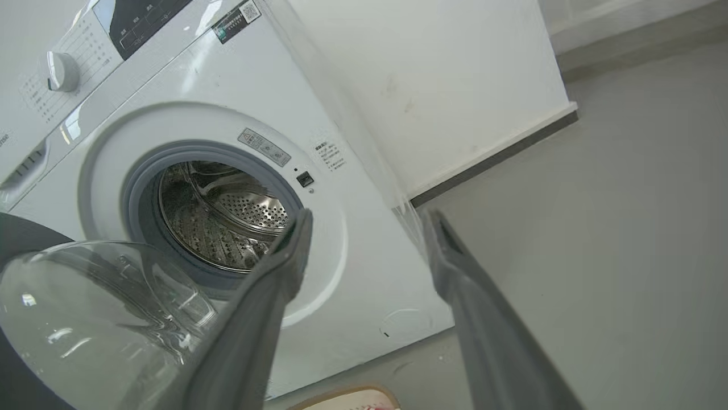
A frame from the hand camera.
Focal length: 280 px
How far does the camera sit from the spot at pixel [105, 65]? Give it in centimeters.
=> 38.5
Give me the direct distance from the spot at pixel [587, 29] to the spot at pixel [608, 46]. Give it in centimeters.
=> 13.0
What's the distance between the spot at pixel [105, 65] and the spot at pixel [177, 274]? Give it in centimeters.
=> 32.2
